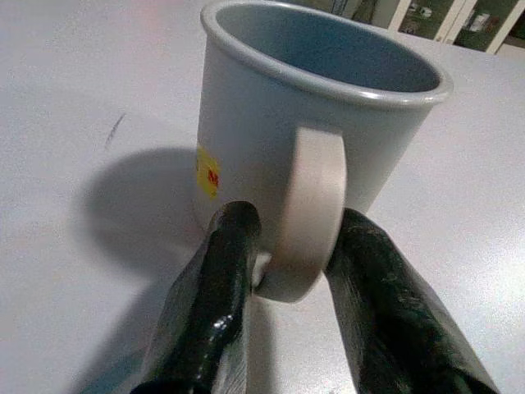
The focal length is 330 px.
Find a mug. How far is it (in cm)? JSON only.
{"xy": [316, 103], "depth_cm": 8.8}
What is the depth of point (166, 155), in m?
0.174
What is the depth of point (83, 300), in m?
0.109
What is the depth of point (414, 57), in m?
0.130
